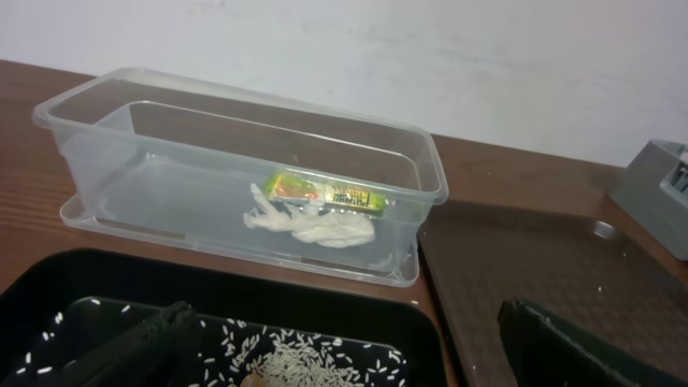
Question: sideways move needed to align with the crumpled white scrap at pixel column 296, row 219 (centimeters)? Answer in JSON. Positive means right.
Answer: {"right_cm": -4.2}

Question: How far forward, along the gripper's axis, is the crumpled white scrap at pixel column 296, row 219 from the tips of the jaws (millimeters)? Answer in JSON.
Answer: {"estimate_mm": 181}

